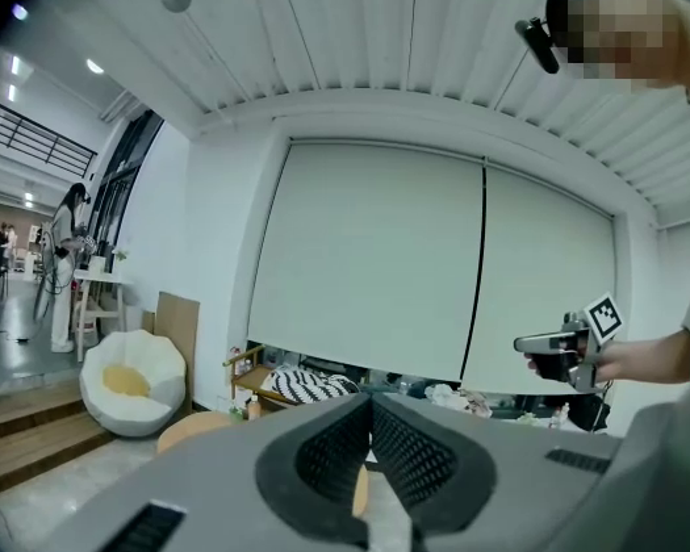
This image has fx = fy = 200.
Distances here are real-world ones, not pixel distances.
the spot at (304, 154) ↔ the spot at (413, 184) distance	1.02 m
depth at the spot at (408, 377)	1.68 m
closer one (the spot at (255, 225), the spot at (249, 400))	the spot at (249, 400)
